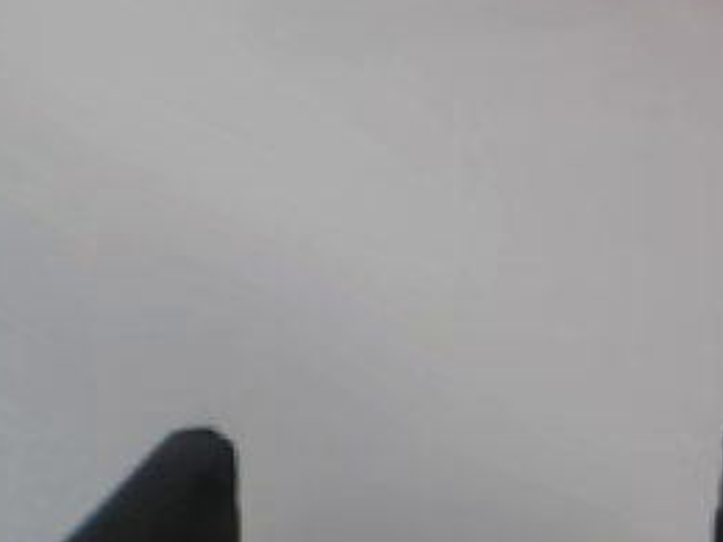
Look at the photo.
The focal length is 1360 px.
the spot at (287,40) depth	0.29 meters
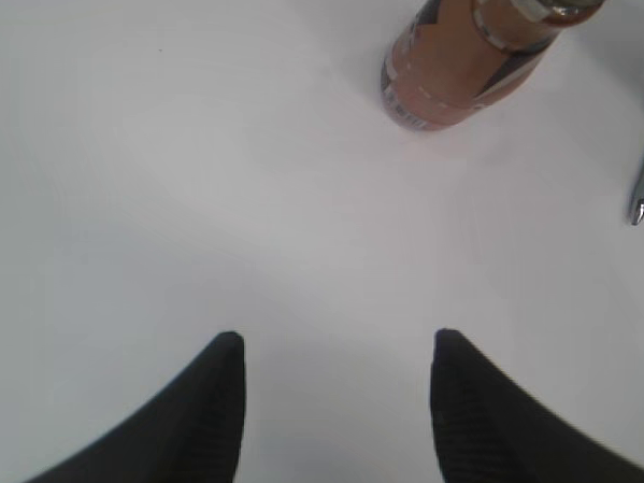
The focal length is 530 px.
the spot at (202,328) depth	0.28 meters
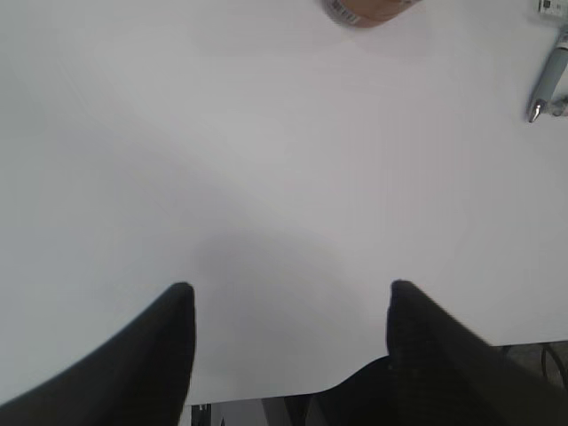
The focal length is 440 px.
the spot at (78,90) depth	0.26 meters
